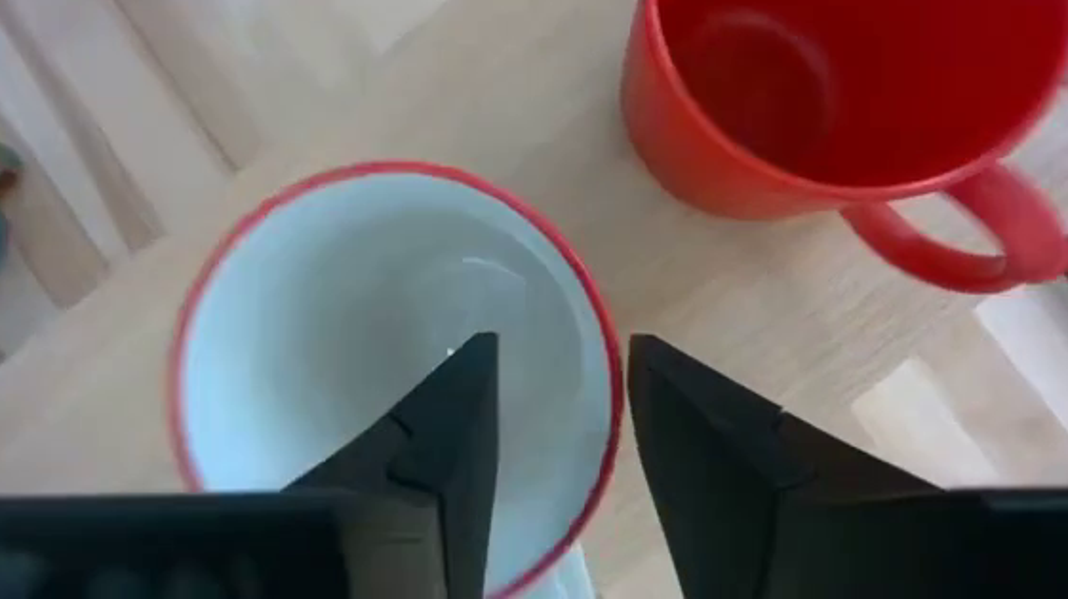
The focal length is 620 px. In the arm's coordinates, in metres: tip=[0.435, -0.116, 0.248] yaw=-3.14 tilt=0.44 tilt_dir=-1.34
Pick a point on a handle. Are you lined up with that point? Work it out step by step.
Handle: at (1038, 257)
Spot straight below the gripper: (588, 319)
Error right in the picture ≈ 0.094 m
Error up in the picture ≈ 0.021 m
Picture right, in the arm's axes = (cos(yaw), sin(yaw)) = (cos(-3.14), sin(-3.14)) = (-1.000, -0.002)
Picture up, in the arm's axes = (-sin(yaw), cos(yaw)) = (0.002, -1.000)
Move = error right × picture right + error up × picture up = 0.094 × (-1.000, -0.002) + 0.021 × (0.002, -1.000) = (-0.094, -0.021) m
Target = tip + move = (0.435, -0.116) + (-0.094, -0.021) = (0.341, -0.137) m
Length of the move = √((-0.094)² + (-0.021)²) = 0.096 m
Lined up (within 0.02 m)? 0.096 ≥ 0.02, so no
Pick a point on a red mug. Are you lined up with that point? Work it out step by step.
Red mug: at (851, 38)
Spot straight below the gripper: (588, 319)
Error right in the picture ≈ 0.082 m
Error up in the picture ≈ 0.092 m
Picture right, in the arm's axes = (cos(yaw), sin(yaw)) = (cos(-3.14), sin(-3.14)) = (-1.000, -0.002)
Picture up, in the arm's axes = (-sin(yaw), cos(yaw)) = (0.002, -1.000)
Move = error right × picture right + error up × picture up = 0.082 × (-1.000, -0.002) + 0.092 × (0.002, -1.000) = (-0.082, -0.092) m
Target = tip + move = (0.435, -0.116) + (-0.082, -0.092) = (0.353, -0.208) m
Length of the move = √((-0.082)² + (-0.092)²) = 0.123 m
Lined up (within 0.02 m)? 0.123 ≥ 0.02, so no
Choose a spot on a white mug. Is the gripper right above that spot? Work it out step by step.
White mug: at (391, 259)
Spot straight below the gripper: (588, 319)
Error right in the picture ≈ -0.042 m
Error up in the picture ≈ 0.020 m
Picture right, in the arm's axes = (cos(yaw), sin(yaw)) = (cos(-3.14), sin(-3.14)) = (-1.000, -0.002)
Picture up, in the arm's axes = (-sin(yaw), cos(yaw)) = (0.002, -1.000)
Move = error right × picture right + error up × picture up = -0.042 × (-1.000, -0.002) + 0.020 × (0.002, -1.000) = (0.042, -0.020) m
Target = tip + move = (0.435, -0.116) + (0.042, -0.020) = (0.477, -0.136) m
Length of the move = √(0.042² + (-0.020)²) = 0.047 m
Lined up (within 0.02 m)? 0.047 ≥ 0.02, so no
